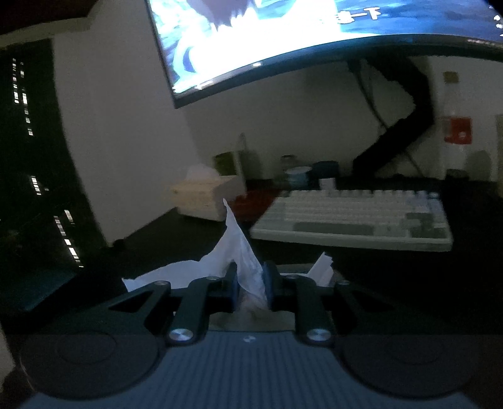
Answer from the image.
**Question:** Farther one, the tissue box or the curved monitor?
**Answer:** tissue box

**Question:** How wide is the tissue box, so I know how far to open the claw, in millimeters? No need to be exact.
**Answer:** 85

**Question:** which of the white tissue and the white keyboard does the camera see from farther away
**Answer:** white keyboard

